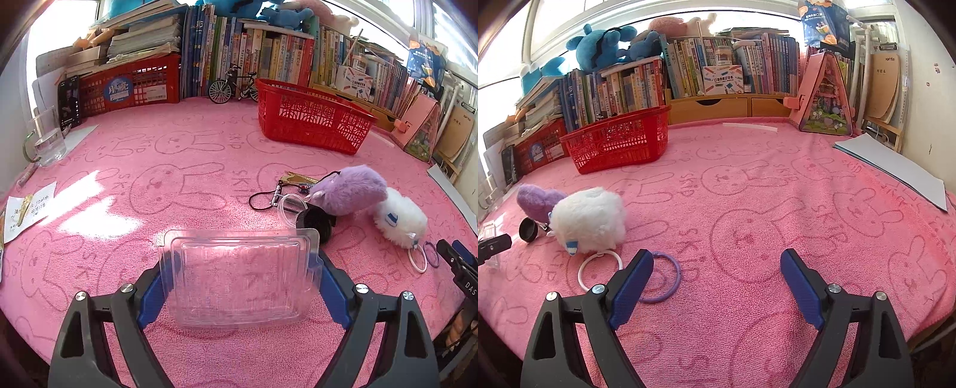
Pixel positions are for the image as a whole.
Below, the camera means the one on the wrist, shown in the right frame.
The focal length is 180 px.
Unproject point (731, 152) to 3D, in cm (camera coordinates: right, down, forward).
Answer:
(2.5, -8.1, 29.8)

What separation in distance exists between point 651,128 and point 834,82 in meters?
0.47

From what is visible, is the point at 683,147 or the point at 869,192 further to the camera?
the point at 683,147

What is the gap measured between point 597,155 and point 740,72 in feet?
1.48

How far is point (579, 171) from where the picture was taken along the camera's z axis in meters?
0.29

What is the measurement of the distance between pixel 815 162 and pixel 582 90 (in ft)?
2.22

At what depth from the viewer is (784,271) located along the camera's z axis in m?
0.11

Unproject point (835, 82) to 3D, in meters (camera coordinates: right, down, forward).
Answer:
(0.316, -0.316, 0.336)

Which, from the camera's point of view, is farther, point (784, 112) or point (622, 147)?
point (784, 112)

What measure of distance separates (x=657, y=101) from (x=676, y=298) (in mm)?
562

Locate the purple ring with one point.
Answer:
[663, 278]

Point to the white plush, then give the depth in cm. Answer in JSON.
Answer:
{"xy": [588, 222], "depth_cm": 11.8}

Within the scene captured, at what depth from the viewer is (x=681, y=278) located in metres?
0.12

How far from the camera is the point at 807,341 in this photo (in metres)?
0.07

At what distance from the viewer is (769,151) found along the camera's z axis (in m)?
0.30

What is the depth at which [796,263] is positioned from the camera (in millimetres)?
93

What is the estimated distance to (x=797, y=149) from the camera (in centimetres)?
30.2

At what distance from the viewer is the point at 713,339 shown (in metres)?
0.08

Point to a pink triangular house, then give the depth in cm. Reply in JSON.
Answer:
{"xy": [825, 95], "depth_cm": 36.6}

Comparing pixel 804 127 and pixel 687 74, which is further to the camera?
pixel 687 74
